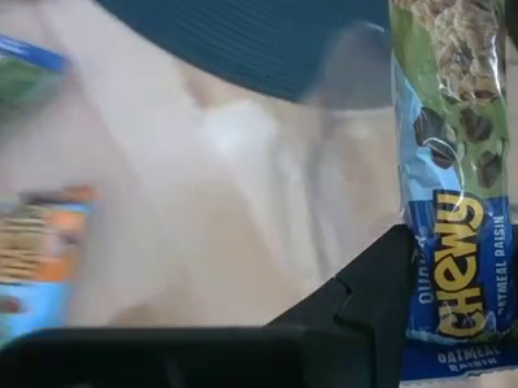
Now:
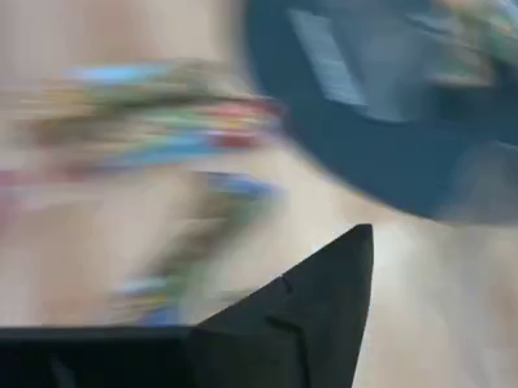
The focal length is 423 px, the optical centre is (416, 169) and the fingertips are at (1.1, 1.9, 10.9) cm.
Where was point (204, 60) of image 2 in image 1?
out of view
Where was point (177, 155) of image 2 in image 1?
out of view
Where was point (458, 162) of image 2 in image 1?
[324, 39]
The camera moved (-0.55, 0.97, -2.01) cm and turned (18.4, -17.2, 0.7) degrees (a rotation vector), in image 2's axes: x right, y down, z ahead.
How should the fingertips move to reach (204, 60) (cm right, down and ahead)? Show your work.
In image 1: out of view, so can't triangulate
Estimated depth ≈ 29.5 cm
Right of the camera ≈ -14.9 cm
Down from the camera ≈ -7.7 cm
Offset = (right, down, depth) - fingertips = (-14.9, -7.7, 29.5) - (1.1, 1.9, 10.9) = (-16.0, -9.6, 18.6) cm
Between the fingers? no
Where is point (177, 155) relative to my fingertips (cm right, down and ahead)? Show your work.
In image 1: out of view, so can't triangulate
Estimated depth ≈ 26.4 cm
Right of the camera ≈ -15.1 cm
Down from the camera ≈ -0.9 cm
Offset = (right, down, depth) - fingertips = (-15.1, -0.9, 26.4) - (1.1, 1.9, 10.9) = (-16.2, -2.8, 15.5) cm
Between the fingers? no
